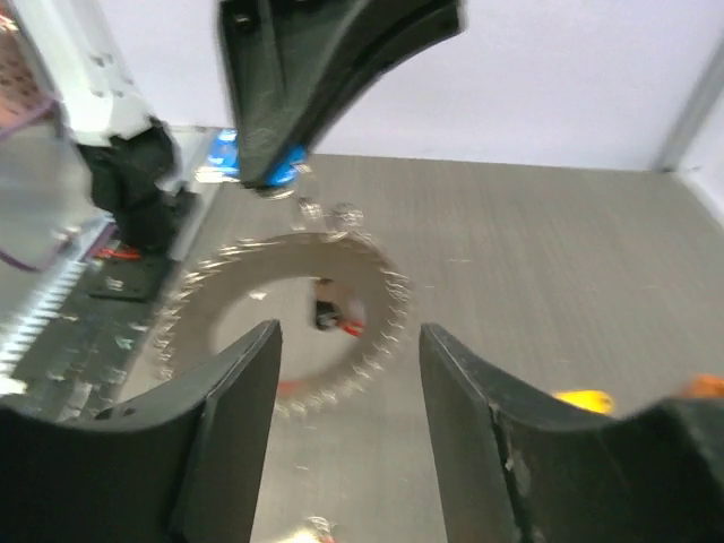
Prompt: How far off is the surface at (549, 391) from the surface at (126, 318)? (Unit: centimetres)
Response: 41

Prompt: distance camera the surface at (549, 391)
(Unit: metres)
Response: 0.40

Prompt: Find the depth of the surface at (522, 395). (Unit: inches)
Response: 3

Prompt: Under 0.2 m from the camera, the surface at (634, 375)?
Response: no

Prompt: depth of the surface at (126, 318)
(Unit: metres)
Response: 0.45

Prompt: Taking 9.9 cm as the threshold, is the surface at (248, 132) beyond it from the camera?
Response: yes

